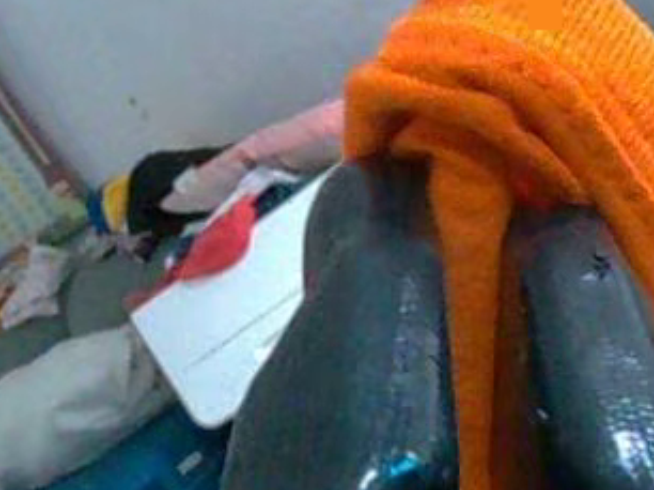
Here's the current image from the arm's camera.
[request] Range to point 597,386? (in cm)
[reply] 6.5 centimeters.
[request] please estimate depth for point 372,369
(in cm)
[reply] 6.4 centimeters.
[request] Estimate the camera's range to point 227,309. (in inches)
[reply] 40.6 inches.
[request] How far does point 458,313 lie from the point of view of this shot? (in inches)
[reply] 3.3 inches.
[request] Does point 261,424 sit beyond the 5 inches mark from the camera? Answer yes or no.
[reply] No.
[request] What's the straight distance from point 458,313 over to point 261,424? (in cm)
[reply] 2.7 centimeters.
